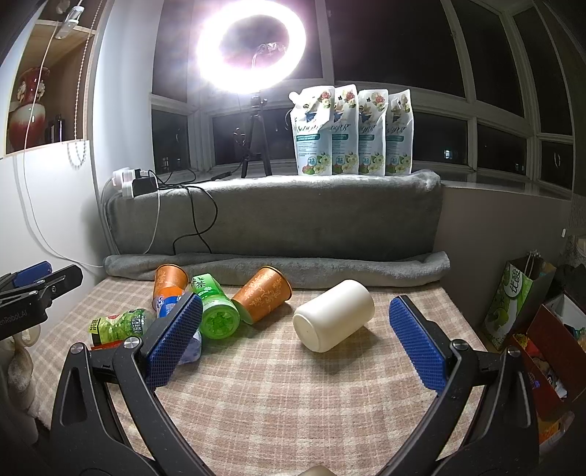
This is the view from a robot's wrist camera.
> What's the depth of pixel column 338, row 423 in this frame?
Roughly 0.169 meters.
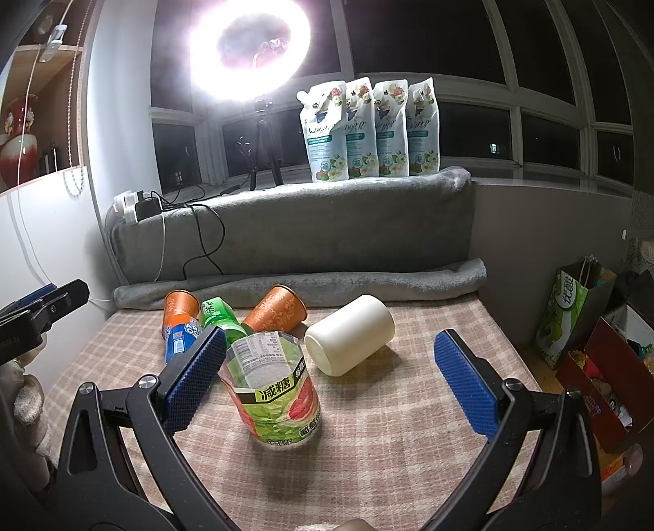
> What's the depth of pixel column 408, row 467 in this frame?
Roughly 0.164 meters.
